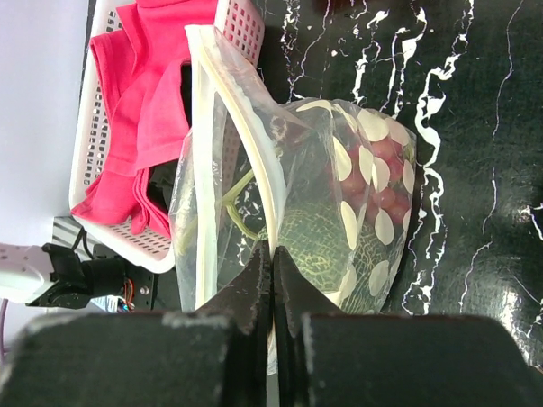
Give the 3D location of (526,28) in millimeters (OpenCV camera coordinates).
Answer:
(200, -138, 272)

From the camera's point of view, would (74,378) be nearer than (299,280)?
Yes

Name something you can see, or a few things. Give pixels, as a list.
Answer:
- green melon (318, 242)

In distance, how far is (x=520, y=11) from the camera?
0.903 feet

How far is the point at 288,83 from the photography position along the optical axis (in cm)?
41.2

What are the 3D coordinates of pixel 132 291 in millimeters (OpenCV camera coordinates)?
(-231, 146, 587)

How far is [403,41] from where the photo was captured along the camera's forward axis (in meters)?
0.330

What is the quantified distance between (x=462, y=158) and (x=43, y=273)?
51.3 cm

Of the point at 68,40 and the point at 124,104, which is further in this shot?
the point at 68,40

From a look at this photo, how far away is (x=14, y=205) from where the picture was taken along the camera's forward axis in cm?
73.8

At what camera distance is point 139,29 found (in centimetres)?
48.8

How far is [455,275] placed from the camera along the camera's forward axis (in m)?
0.300

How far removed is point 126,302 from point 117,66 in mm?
378

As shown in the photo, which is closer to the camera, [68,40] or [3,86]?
[3,86]

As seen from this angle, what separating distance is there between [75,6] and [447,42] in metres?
0.778

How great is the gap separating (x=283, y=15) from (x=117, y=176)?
0.964 feet

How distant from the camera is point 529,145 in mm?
269

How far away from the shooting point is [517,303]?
272mm
